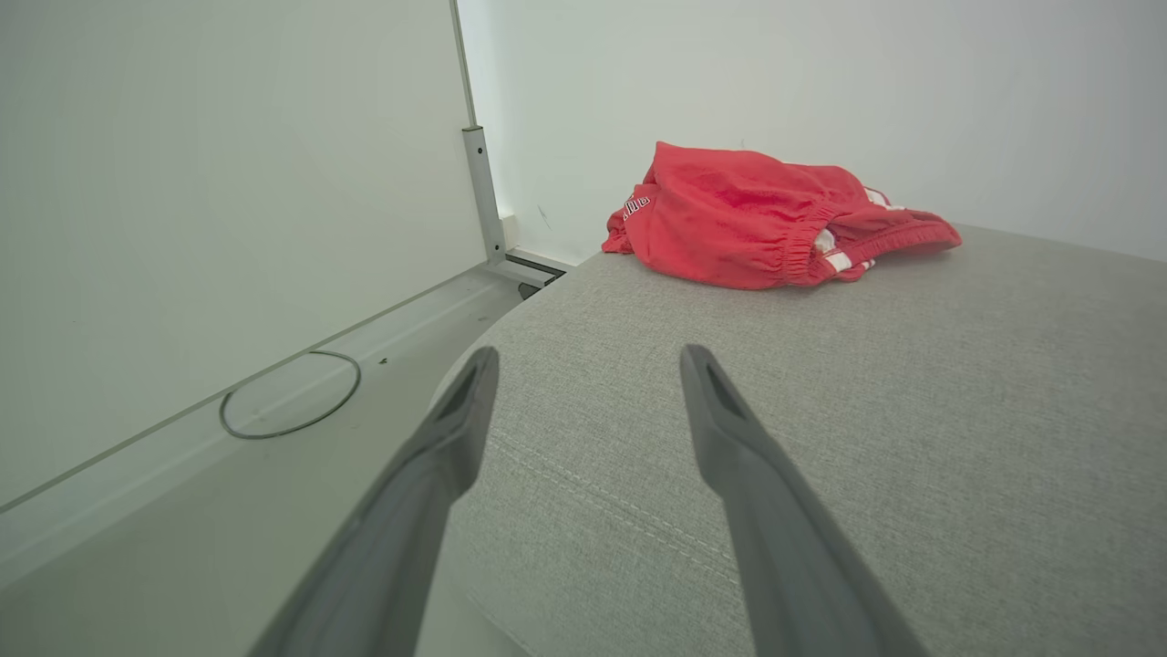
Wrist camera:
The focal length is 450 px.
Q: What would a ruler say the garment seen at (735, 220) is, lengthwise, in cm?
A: ~26.8 centimetres
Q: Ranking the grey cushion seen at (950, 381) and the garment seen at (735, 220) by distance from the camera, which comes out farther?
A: the garment
